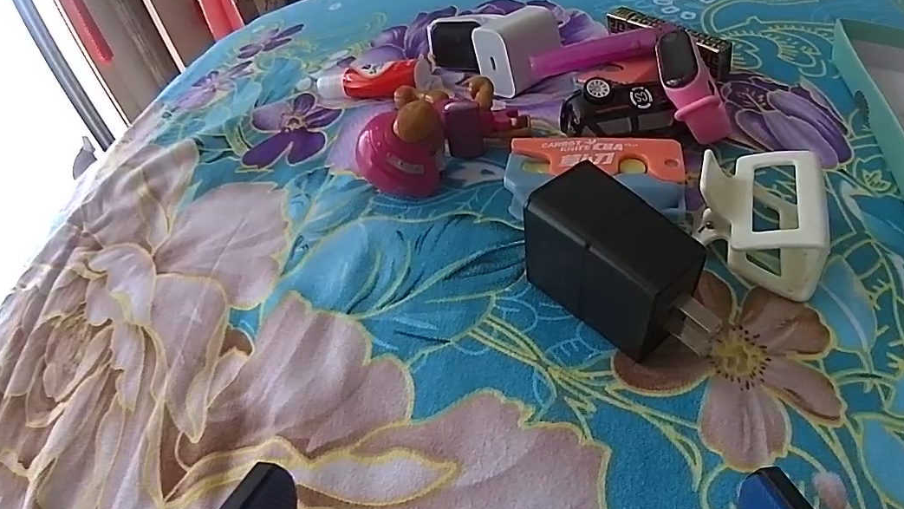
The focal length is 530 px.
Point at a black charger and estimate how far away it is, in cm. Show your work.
Position in the image: (597, 250)
Edges: (530, 197), (713, 338)
Size in pixels = √((713 - 530)² + (338 - 197)²) = 231 px
Real size ≈ 6.9 cm
Depth = focal length × real size / size in pixels = 530 × 6.9 / 231 = 15.8 cm
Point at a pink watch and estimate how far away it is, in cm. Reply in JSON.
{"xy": [684, 74], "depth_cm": 19.8}
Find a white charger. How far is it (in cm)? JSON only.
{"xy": [505, 42], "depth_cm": 25.5}
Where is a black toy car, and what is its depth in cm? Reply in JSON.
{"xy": [607, 108], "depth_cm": 21.2}
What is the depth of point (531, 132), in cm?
25.3
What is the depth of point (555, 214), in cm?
15.6
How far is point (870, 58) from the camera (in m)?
0.250
